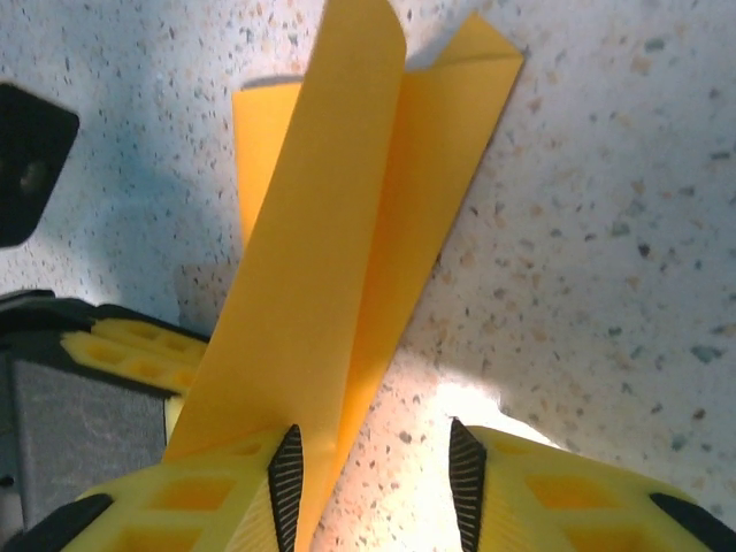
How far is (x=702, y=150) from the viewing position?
75 millimetres

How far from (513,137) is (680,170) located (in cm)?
3.0

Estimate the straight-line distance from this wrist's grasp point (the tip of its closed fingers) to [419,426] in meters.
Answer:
0.027

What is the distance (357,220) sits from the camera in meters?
0.091

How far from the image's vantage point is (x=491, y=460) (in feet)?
0.237

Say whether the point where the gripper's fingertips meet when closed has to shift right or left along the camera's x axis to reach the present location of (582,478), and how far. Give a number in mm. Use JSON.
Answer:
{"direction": "right", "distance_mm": 31}

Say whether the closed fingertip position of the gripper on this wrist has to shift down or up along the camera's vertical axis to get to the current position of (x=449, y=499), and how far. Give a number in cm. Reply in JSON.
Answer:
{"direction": "down", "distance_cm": 2.2}

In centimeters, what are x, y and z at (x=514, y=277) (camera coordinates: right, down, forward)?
(3.1, -0.1, 9.7)

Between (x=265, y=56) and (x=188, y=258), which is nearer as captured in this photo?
(x=265, y=56)

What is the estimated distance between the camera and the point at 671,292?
81 mm

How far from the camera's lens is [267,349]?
0.279ft

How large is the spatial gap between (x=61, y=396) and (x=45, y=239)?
159 millimetres

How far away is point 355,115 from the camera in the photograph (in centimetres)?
8.4

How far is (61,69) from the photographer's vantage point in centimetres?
18.6

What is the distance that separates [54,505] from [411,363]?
0.092 metres

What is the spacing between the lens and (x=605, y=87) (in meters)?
0.081

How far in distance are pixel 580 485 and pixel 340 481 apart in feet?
0.281

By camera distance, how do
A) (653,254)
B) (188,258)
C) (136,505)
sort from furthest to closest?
(188,258), (653,254), (136,505)

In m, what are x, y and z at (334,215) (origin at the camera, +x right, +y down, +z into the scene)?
(-0.007, -0.012, 0.086)

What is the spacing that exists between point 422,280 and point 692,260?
2.10 inches

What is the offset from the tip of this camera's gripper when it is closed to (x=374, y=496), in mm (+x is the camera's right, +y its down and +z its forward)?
(0, 28, 37)

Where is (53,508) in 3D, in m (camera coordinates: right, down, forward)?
(-0.076, 0.055, 0.107)

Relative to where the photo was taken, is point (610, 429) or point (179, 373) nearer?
point (610, 429)

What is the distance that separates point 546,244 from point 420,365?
1.70 inches

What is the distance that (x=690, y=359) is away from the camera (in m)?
0.081

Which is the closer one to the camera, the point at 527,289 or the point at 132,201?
the point at 527,289

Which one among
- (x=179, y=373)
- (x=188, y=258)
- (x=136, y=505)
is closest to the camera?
(x=136, y=505)
